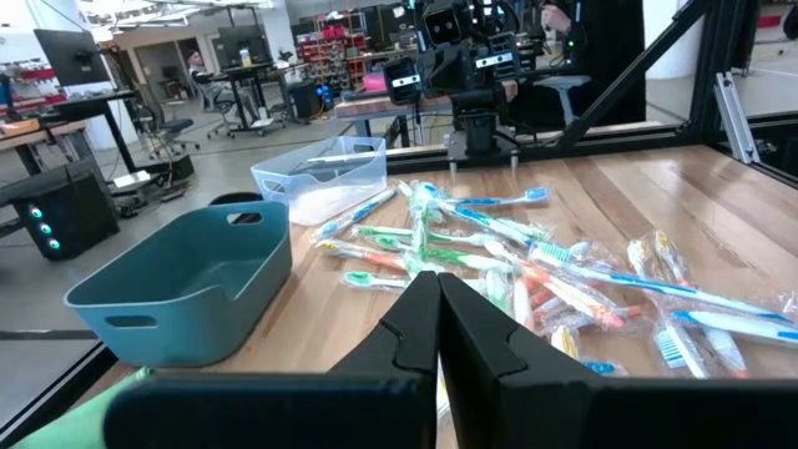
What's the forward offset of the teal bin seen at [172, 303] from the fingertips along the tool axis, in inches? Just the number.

6.8

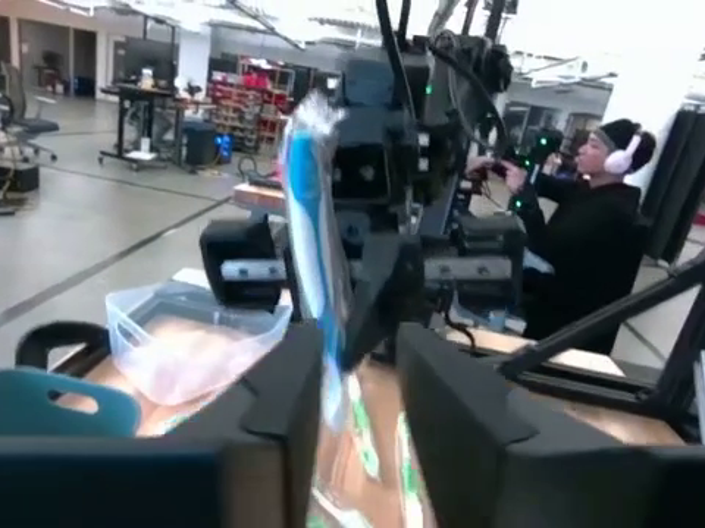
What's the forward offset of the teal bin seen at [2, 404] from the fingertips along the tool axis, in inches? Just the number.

9.2

